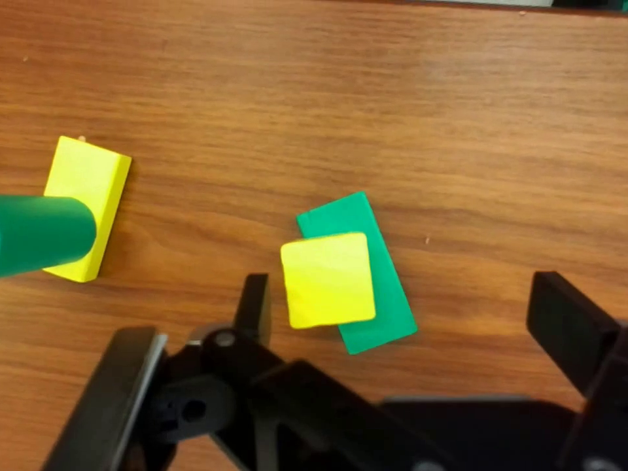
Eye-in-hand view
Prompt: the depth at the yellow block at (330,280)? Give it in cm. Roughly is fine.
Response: 17 cm

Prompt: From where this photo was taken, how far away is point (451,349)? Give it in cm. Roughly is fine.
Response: 22 cm

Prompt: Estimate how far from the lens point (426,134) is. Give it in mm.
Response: 214 mm

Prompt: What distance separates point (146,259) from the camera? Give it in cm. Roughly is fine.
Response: 23 cm

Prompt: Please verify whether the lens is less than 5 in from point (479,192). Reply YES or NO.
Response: NO

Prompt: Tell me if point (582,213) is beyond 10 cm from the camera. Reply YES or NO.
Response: YES

